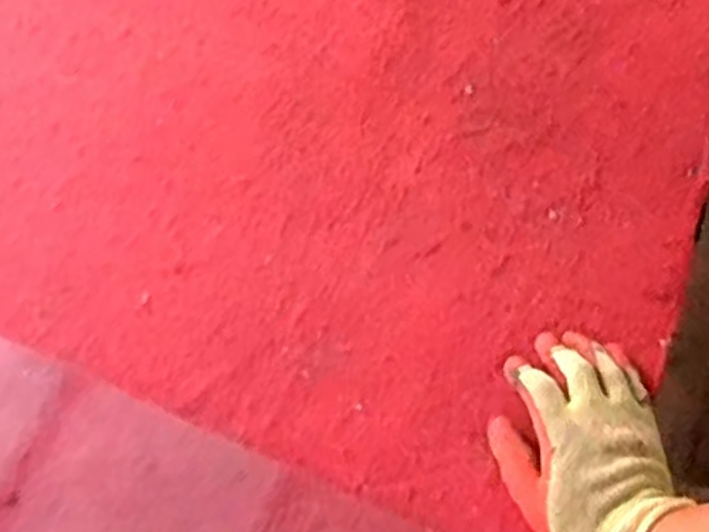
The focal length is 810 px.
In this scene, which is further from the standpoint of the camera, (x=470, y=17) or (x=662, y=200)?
(x=470, y=17)

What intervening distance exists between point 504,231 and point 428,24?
10.60 inches

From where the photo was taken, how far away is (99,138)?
33.82 inches

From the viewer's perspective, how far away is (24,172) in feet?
2.789

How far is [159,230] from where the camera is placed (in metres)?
0.795

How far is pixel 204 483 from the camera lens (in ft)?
2.281

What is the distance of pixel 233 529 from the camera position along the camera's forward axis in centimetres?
67.4

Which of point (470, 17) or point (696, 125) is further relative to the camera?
point (470, 17)

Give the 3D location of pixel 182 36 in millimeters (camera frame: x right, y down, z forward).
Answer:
(-185, -251, 903)

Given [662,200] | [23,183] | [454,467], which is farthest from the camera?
[23,183]

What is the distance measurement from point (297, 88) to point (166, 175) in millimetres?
154

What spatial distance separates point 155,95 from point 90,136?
0.246 ft

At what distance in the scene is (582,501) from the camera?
58.8cm

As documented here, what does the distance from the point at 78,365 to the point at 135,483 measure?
4.55 inches

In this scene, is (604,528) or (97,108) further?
(97,108)

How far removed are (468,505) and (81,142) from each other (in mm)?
517

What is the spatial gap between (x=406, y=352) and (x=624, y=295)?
0.201 meters

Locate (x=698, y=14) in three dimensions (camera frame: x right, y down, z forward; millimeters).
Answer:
(379, -276, 832)

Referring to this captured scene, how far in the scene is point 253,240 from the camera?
0.776 metres

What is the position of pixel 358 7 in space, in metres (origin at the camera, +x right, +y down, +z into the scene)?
(0.004, -0.287, 0.892)

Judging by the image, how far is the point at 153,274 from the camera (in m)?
0.778

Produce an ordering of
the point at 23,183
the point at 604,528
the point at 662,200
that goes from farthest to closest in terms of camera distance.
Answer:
the point at 23,183 → the point at 662,200 → the point at 604,528

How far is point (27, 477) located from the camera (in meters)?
0.720
